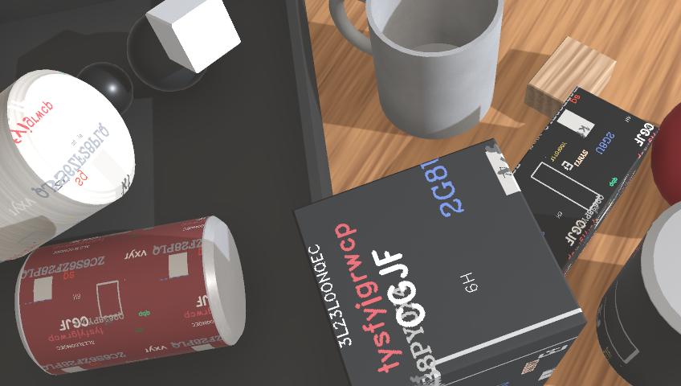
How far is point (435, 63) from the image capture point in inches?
15.37

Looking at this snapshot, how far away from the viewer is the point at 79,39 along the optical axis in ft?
1.776

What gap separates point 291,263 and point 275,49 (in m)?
0.167

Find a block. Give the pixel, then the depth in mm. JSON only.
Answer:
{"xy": [568, 75], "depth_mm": 446}

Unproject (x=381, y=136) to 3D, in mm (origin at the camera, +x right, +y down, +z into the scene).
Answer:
(28, -38, 473)

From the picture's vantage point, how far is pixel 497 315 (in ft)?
0.657

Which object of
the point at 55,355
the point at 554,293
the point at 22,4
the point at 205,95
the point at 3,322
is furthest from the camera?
the point at 22,4

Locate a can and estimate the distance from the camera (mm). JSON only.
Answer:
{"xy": [131, 296], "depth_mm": 366}

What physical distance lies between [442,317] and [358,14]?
360 millimetres

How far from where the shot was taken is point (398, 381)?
0.196 metres

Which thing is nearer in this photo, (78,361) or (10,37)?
(78,361)

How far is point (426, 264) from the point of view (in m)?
0.209

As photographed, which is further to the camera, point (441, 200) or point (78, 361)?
point (78, 361)

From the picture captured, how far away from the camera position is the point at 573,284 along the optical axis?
41.3 centimetres

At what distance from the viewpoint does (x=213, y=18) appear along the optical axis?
0.430 m

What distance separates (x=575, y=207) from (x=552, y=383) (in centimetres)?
10.0

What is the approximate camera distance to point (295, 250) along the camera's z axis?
1.451 feet

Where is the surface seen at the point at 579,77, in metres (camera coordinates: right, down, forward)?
(0.151, -0.073, 0.444)

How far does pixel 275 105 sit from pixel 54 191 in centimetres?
17.0
